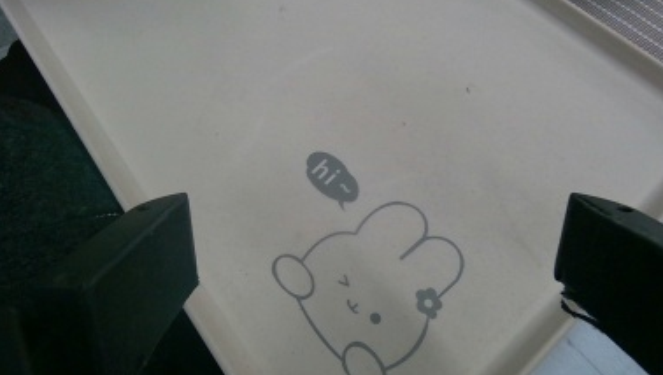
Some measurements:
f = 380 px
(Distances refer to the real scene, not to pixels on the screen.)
**Let me check the distance from point (532, 132) to point (109, 197).**
211 mm

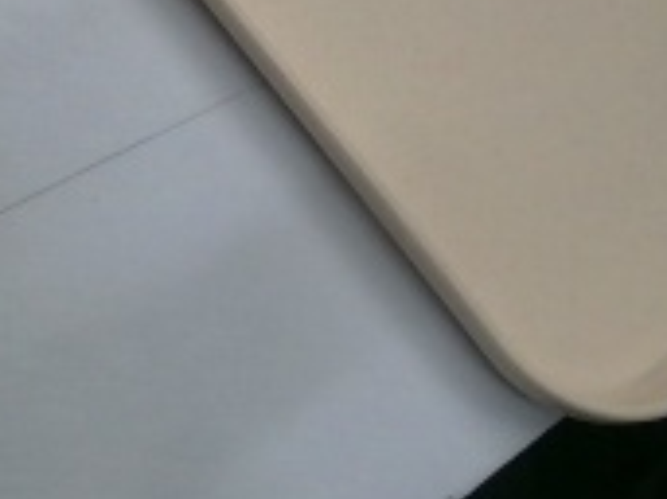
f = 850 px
**Let me check the distance from point (37, 415) to point (360, 298).**
76 mm

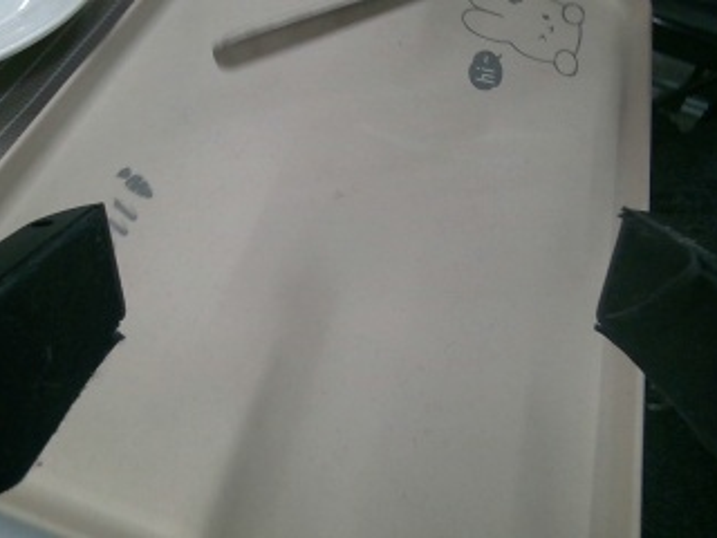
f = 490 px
**Let me check the distance from point (648, 142) to point (603, 84).**
52 mm

